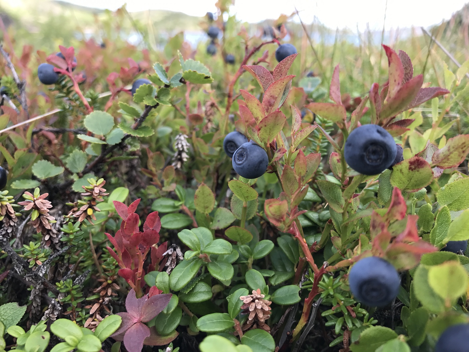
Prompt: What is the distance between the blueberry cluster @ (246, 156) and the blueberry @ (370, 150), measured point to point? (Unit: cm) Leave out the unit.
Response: 2.4

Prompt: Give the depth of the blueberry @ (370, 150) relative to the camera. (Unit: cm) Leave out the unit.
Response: 6.2

